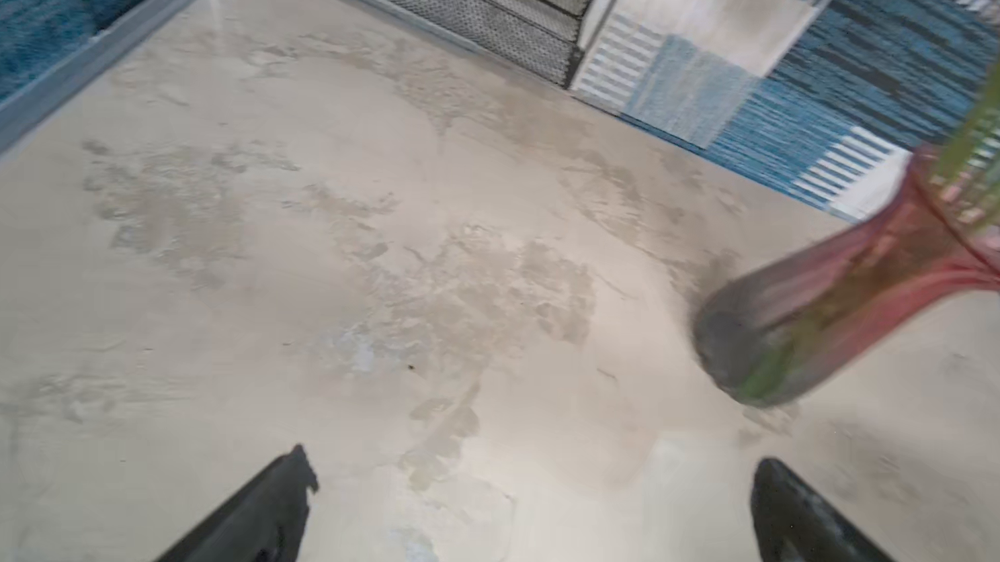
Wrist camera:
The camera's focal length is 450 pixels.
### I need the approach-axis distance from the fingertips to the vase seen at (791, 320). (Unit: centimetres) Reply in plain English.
Close to 21 cm.

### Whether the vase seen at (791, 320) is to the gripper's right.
Yes

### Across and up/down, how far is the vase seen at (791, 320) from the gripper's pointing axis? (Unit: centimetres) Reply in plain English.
Shift 19 cm right and 12 cm down.

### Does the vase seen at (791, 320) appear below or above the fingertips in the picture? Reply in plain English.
In the picture, the vase seen at (791, 320) is above the fingertips.

